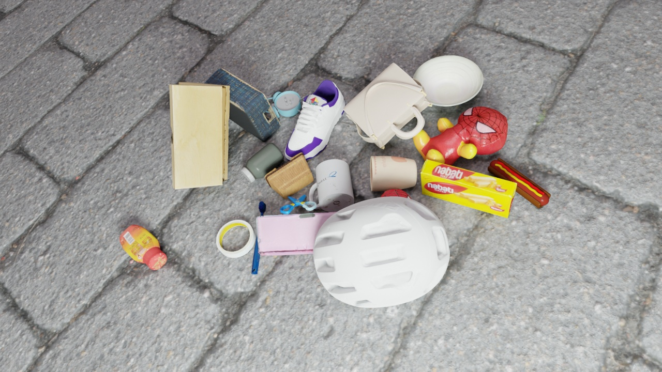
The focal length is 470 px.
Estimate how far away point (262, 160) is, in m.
1.194
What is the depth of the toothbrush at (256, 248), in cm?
113.6
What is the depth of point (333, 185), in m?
1.096
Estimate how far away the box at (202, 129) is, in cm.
118.6
